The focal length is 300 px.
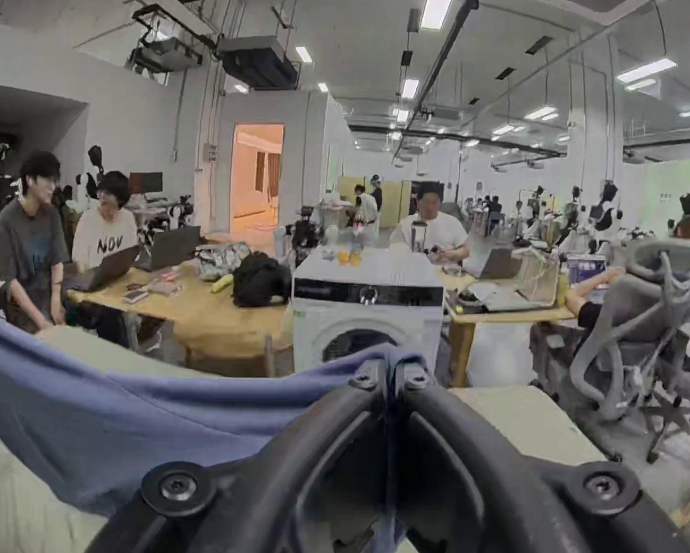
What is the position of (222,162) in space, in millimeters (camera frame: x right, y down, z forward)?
(-2612, -2265, 5693)

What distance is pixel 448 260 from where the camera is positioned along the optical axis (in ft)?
6.701

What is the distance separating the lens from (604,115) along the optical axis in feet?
12.448

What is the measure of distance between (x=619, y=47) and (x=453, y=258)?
682.8cm

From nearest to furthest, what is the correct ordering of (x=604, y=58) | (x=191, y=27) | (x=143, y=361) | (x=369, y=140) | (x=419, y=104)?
(x=143, y=361), (x=191, y=27), (x=604, y=58), (x=419, y=104), (x=369, y=140)

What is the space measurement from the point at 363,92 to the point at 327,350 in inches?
305.93

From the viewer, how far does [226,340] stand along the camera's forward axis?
142.3 centimetres

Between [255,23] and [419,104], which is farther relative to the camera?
[419,104]

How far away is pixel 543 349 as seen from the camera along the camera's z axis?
1.170 metres

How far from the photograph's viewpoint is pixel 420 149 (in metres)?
7.184

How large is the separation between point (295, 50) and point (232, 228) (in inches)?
174.45

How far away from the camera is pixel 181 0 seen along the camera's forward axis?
2519 mm

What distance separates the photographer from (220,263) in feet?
4.227

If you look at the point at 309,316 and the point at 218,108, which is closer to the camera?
the point at 309,316

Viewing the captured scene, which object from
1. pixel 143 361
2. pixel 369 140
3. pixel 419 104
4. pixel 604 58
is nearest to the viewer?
pixel 143 361

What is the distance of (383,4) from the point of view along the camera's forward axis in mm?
4185

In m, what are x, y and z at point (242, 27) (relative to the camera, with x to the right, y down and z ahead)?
(-2.277, -4.765, 4.435)

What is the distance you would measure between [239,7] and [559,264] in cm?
679.4

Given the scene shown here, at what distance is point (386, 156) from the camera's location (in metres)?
7.270

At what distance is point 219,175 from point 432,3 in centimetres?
504.8

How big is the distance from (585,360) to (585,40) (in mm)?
5551

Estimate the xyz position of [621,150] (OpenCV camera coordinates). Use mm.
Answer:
(5446, -2329, 3863)

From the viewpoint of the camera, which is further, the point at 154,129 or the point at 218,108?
the point at 218,108
